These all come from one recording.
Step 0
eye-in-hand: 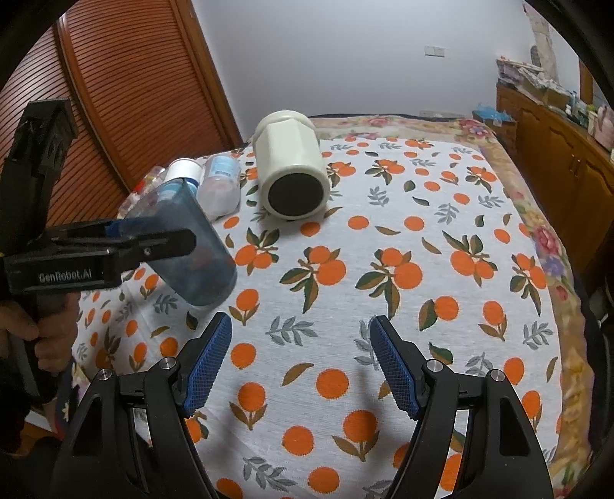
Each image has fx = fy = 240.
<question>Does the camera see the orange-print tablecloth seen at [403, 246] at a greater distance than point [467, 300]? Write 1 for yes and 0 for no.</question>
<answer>1</answer>
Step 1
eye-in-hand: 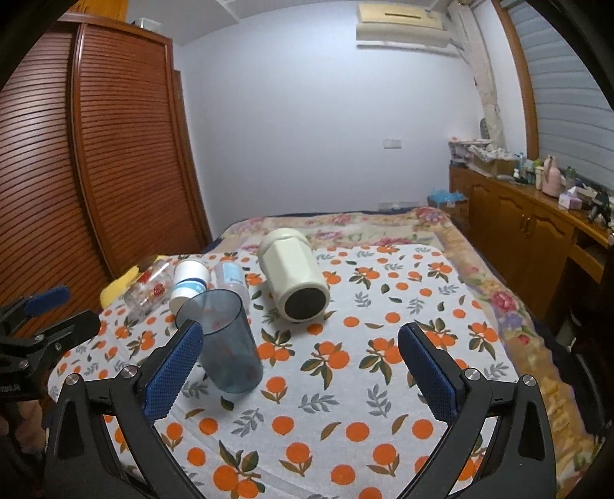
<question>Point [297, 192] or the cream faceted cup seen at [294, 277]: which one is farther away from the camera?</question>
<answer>point [297, 192]</answer>
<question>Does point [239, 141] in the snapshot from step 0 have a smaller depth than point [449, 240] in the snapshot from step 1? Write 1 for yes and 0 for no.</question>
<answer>0</answer>
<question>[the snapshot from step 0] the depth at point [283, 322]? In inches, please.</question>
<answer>7.0</answer>
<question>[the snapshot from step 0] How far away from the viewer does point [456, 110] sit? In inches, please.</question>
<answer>58.0</answer>
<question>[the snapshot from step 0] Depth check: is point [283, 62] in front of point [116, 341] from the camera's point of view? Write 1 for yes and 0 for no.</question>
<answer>0</answer>
